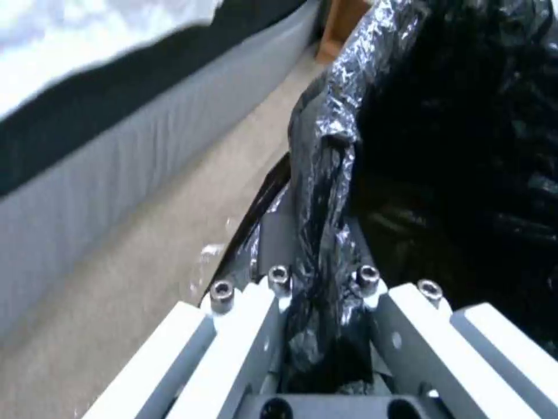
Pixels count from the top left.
ok so the spot at pixel (25, 43) and the spot at pixel (104, 270), which one is further away from the camera in this shot
Answer: spot at pixel (104, 270)
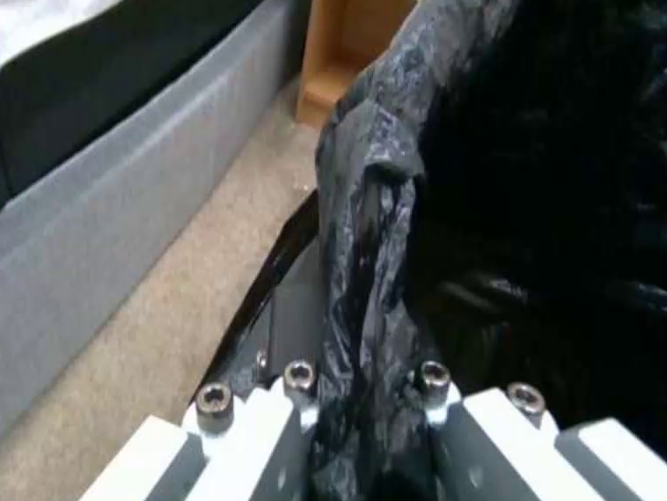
ok so the spot at pixel (250, 255) and the spot at pixel (300, 37), which one is further away from the camera in this shot
Answer: spot at pixel (300, 37)
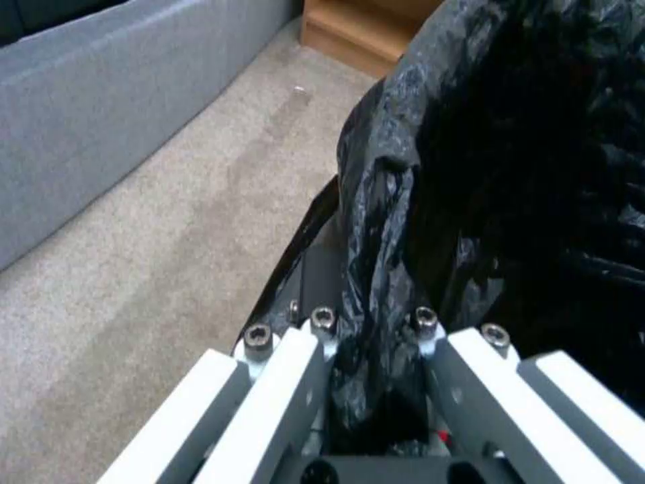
ok so the spot at pixel (262, 41) and the spot at pixel (248, 203), which one is further away from the camera in this shot
Answer: spot at pixel (262, 41)
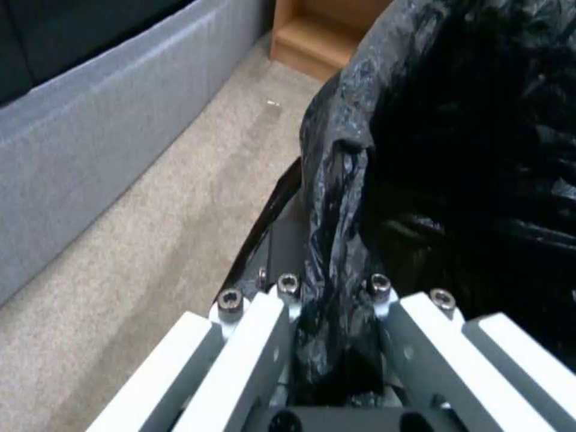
ok so the spot at pixel (65, 347) and the spot at pixel (106, 203), which one is further away from the camera in this shot
Answer: spot at pixel (106, 203)
